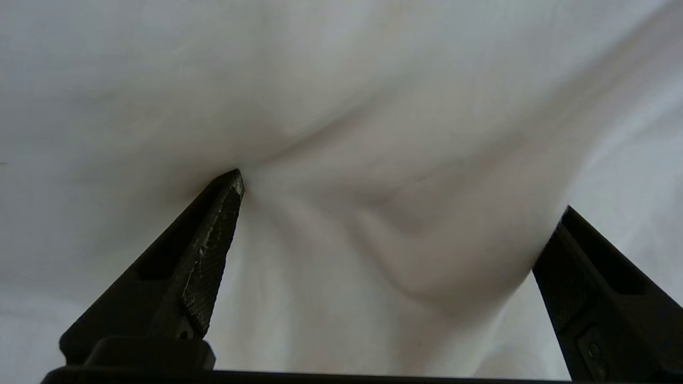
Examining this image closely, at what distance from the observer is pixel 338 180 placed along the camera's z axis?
12.9cm

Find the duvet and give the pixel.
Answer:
(374, 106)

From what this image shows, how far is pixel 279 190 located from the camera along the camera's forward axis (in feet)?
0.446

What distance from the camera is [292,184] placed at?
0.439ft
